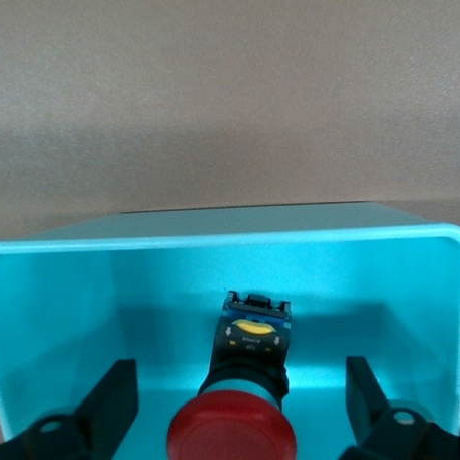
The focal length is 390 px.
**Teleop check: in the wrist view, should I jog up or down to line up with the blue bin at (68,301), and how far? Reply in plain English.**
To bring the jaws onto the blue bin vertically in the wrist view, the gripper should travel 1.2 inches up.

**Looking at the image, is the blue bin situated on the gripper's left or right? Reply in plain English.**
With the gripper as reference, the blue bin sits to the left.

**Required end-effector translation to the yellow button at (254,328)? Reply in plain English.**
To bring the fingertips to the yellow button at (254,328), the gripper must move 0.2 inches right, 0.9 inches up and 0.6 inches back.

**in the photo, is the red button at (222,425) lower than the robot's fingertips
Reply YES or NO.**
YES.

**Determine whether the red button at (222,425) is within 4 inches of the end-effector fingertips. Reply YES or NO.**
YES.

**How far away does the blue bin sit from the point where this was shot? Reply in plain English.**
From the viewpoint of this photo, the blue bin is 6.1 inches away.

